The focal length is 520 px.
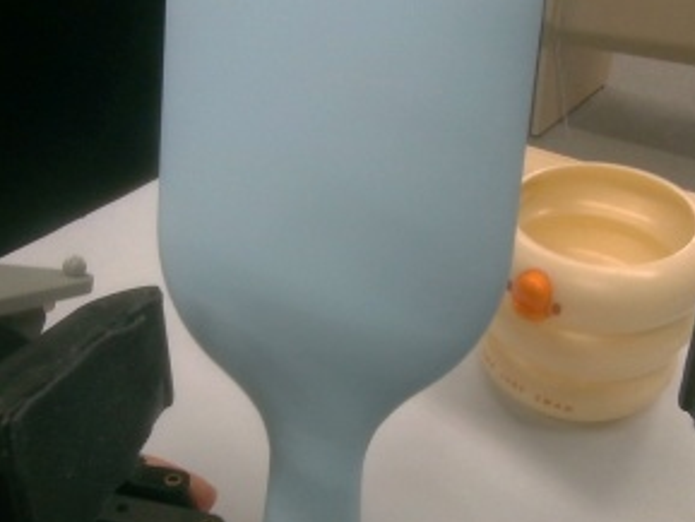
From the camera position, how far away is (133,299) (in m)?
0.085

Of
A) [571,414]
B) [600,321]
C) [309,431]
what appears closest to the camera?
[309,431]

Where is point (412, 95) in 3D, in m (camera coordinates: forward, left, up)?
(0.084, -0.011, 0.027)

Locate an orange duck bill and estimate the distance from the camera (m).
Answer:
(535,294), 0.209 m

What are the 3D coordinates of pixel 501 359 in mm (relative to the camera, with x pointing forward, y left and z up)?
(257, -77, -49)

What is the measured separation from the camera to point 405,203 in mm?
89

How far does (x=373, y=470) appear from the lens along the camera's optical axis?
10.05 inches

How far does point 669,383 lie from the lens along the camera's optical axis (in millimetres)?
269

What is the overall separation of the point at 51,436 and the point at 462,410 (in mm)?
239

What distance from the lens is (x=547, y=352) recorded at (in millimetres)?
230

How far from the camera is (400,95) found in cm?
8.4

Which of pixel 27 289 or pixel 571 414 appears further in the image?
pixel 571 414

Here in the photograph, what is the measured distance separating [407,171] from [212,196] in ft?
0.114

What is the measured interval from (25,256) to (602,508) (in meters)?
0.438

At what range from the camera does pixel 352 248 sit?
0.091m

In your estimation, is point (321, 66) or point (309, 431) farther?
point (309, 431)

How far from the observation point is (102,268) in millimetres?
405

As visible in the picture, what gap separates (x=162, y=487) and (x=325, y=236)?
0.346ft
